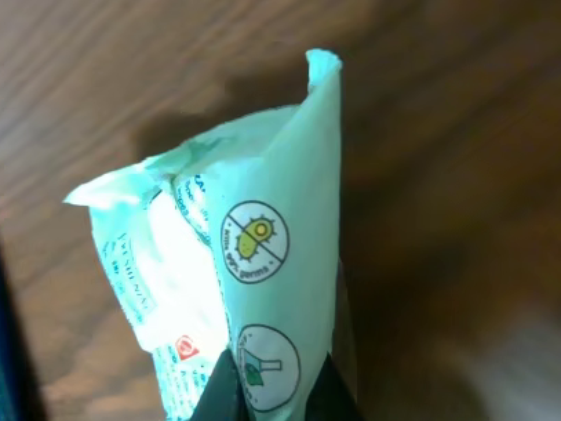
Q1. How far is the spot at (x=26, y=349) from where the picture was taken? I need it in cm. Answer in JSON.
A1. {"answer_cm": 17}

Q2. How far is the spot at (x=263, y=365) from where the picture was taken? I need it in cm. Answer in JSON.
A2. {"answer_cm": 7}

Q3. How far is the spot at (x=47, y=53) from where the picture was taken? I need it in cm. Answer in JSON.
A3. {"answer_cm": 15}

